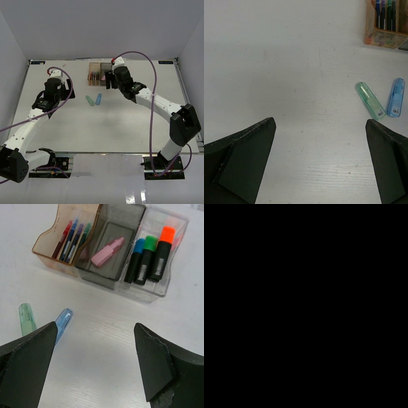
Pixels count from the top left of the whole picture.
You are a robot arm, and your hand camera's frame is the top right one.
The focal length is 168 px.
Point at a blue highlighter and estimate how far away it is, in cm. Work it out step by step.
Position in the image: (396, 96)
Endpoints: (393, 117), (399, 78)
Apparent size = sqrt((399 - 393)**2 + (117 - 78)**2) = 39 px
Physical size ~ 8.6 cm
Depth = focal length * physical size / apparent size = 168 * 8.6 / 39 = 37.0 cm
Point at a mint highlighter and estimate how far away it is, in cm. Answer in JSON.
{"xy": [371, 100], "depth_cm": 33.5}
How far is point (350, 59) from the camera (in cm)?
35.4
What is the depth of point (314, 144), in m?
0.321
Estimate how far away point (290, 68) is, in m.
0.333
